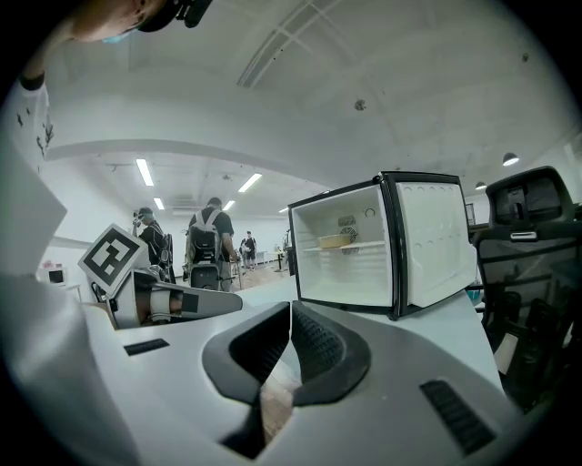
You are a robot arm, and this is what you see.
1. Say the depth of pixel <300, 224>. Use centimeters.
Roughly 66.2 cm.
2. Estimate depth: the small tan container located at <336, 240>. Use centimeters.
Maybe 53.9 cm.
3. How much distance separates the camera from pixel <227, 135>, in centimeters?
About 133.8 cm.
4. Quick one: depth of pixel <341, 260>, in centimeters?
Approximately 69.8 cm.
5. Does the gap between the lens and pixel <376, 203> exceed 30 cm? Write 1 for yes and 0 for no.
1
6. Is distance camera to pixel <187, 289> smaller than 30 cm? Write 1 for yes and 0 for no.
1
